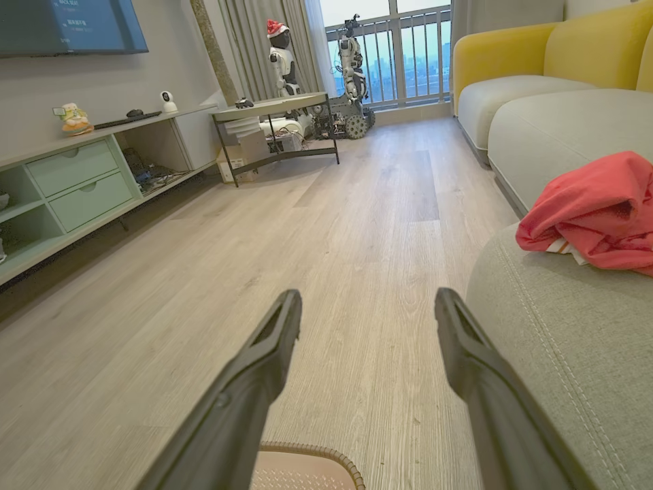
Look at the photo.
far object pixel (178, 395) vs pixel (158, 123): pixel (158, 123)
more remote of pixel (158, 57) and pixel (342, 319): pixel (158, 57)
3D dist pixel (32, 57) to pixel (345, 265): 1.947 meters
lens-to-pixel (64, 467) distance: 0.719 meters
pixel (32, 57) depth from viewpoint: 1.816 meters
